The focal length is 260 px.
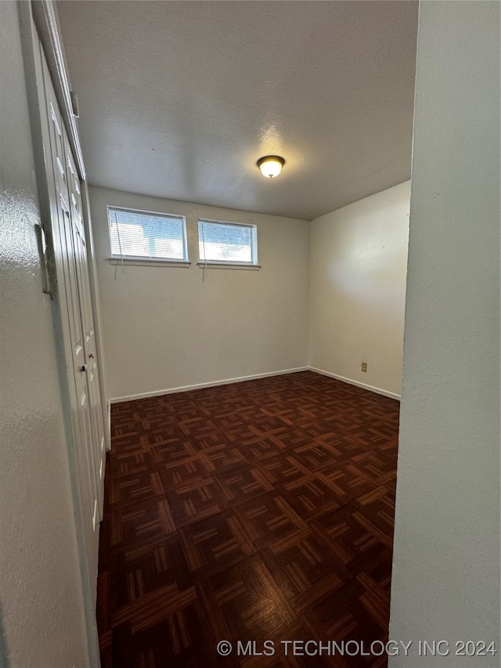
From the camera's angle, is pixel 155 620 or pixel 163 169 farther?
pixel 163 169

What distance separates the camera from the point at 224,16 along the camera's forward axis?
1.16 m

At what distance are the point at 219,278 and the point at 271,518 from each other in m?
2.82

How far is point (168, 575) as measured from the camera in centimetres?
117

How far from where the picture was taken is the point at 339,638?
3.12ft

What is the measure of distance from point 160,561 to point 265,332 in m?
3.08

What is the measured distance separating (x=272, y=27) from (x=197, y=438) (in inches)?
104

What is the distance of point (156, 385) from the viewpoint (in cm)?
334

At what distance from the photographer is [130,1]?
1096 millimetres

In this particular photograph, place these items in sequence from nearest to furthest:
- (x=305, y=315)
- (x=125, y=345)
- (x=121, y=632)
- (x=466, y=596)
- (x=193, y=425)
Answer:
(x=466, y=596), (x=121, y=632), (x=193, y=425), (x=125, y=345), (x=305, y=315)

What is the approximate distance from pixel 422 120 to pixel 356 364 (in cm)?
333

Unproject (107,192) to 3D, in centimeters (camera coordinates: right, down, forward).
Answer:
(-157, -156, 290)

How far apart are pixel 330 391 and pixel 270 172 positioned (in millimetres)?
2614

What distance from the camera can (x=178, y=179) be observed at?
105 inches

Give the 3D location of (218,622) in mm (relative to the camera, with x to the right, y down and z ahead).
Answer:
(-120, 1092, 999)

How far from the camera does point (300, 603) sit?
1.06 m

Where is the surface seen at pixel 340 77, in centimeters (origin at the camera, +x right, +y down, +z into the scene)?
(51, -144, 148)

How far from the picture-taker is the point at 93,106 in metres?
1.65

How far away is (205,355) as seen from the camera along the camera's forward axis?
3625 mm

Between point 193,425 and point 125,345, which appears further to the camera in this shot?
point 125,345

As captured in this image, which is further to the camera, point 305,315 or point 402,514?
point 305,315

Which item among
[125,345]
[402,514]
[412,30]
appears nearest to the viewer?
[402,514]

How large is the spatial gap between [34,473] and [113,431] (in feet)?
7.61
